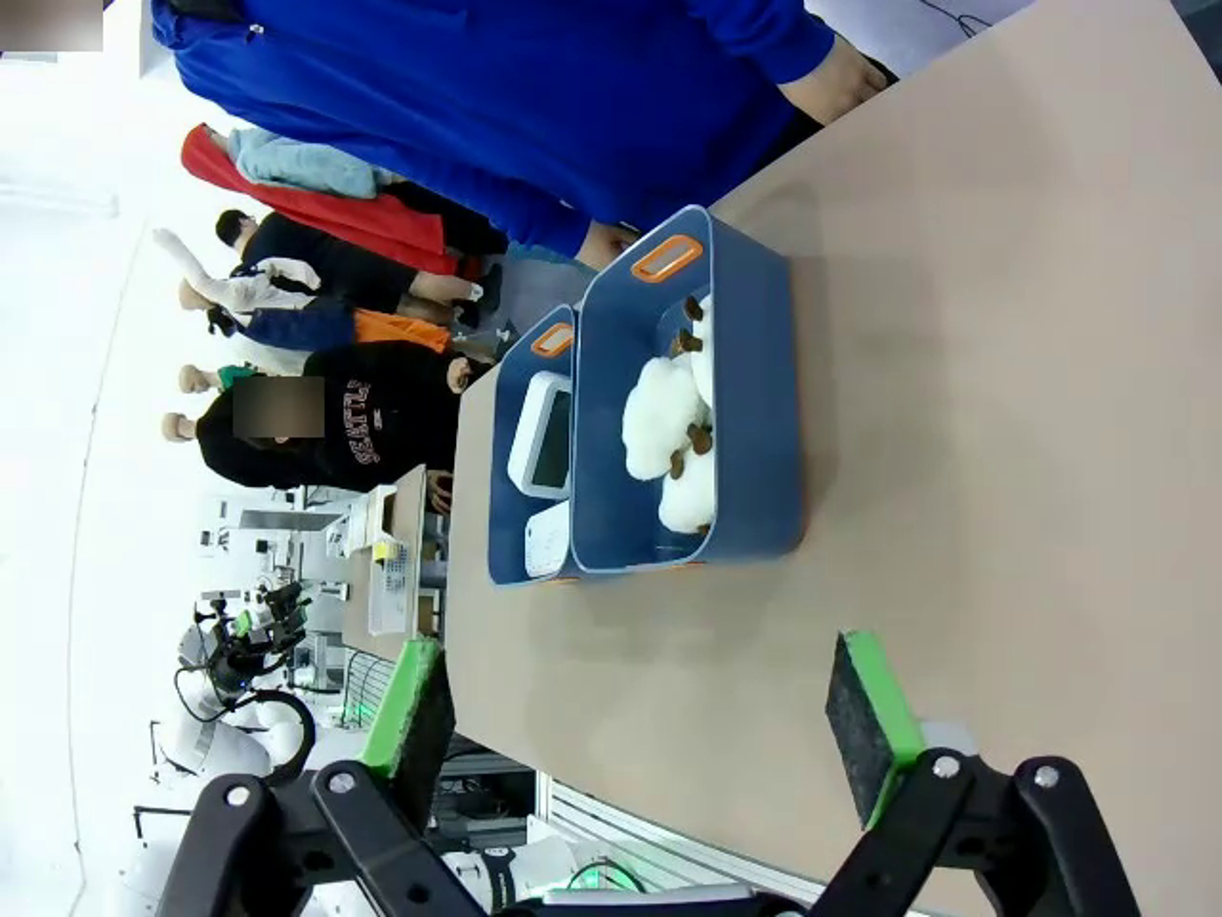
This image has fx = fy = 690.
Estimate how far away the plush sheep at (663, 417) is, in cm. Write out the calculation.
True size ≈ 8.6 cm
Edges: (656, 358), (670, 466)
Apparent size = √((670 - 656)² + (466 - 358)²) = 109 px
Depth = focal length × true size / apparent size = 690 × 8.6 / 109 = 54.4 cm
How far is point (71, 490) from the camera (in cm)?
306.6
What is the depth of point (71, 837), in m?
2.625
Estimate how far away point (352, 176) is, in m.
1.888
